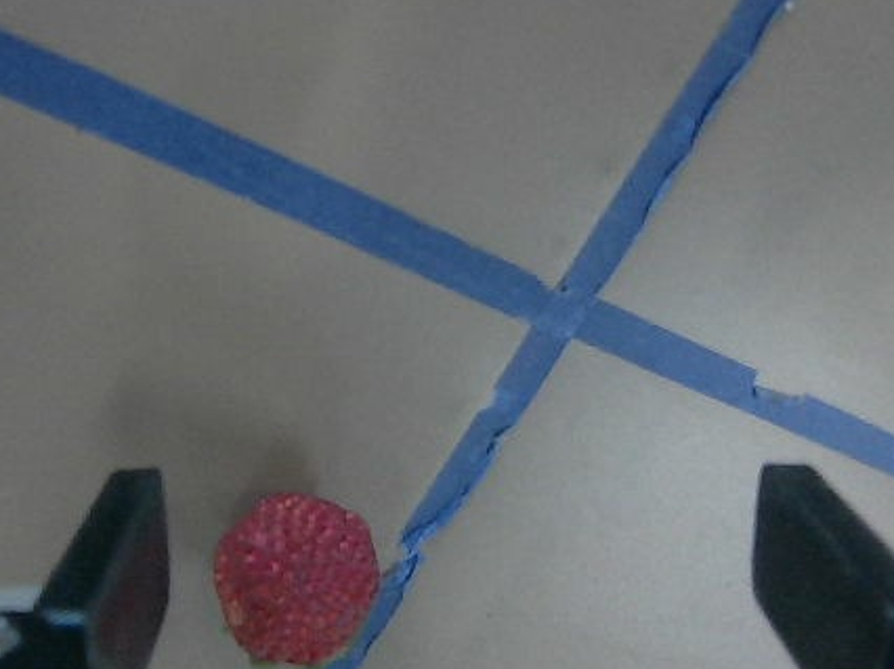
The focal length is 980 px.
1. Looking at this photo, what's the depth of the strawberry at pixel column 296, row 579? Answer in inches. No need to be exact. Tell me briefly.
The strawberry at pixel column 296, row 579 sits 7 in from the camera.
